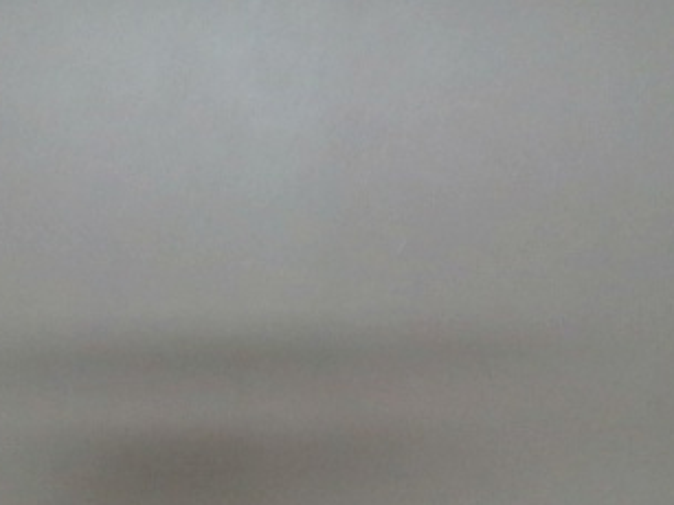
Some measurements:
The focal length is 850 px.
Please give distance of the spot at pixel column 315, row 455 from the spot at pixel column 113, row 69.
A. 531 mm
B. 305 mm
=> B
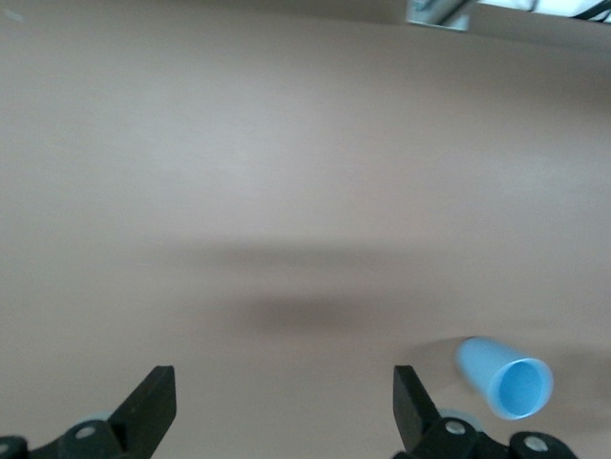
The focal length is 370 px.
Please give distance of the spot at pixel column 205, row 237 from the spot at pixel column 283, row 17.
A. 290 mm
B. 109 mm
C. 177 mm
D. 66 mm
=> A
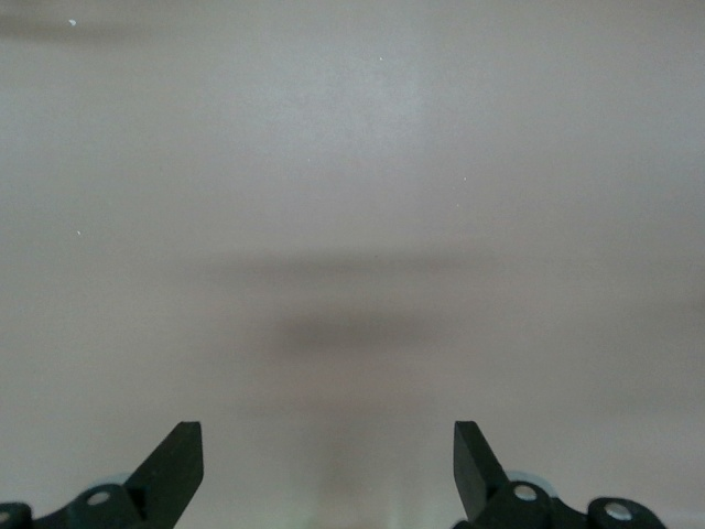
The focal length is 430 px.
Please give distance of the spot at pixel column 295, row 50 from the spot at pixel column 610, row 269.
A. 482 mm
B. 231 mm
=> A
